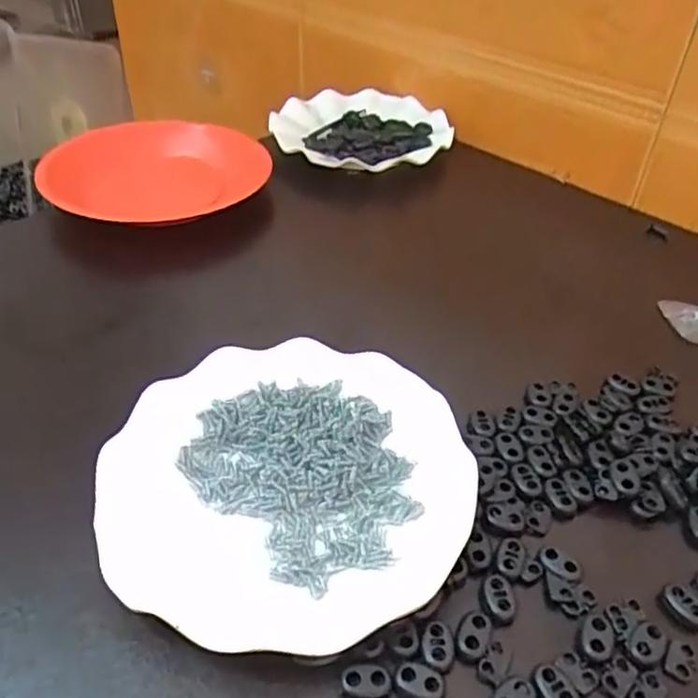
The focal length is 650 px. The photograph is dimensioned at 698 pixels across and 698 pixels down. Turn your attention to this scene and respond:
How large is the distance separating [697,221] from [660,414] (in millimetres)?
258

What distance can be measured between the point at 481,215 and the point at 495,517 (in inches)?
14.51

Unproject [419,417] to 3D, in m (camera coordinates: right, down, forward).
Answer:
(0.039, 0.038, 0.361)

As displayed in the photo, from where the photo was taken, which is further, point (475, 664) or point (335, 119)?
point (335, 119)

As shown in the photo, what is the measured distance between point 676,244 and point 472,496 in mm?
362

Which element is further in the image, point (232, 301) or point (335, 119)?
point (335, 119)

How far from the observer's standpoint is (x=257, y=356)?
0.384 metres

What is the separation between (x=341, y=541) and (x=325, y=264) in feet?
1.050

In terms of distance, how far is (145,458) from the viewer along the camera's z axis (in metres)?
0.329

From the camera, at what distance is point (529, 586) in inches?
12.10

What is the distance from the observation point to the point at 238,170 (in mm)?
633

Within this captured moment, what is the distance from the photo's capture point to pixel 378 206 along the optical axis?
1.946 ft

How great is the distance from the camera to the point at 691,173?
54.5cm

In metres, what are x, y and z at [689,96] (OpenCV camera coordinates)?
(0.269, -0.200, 0.514)

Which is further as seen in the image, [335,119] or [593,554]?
[335,119]

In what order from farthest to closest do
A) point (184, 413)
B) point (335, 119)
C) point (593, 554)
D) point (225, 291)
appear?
1. point (335, 119)
2. point (225, 291)
3. point (184, 413)
4. point (593, 554)

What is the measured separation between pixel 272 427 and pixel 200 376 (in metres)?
0.053

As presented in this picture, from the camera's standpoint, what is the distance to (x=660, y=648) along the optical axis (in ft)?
0.929

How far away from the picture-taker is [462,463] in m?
0.332

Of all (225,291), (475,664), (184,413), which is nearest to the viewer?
(475,664)

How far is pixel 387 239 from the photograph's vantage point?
23.29 inches

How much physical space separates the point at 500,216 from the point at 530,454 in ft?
1.091

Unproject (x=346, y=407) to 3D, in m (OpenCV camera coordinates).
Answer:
(-0.001, 0.033, 0.368)
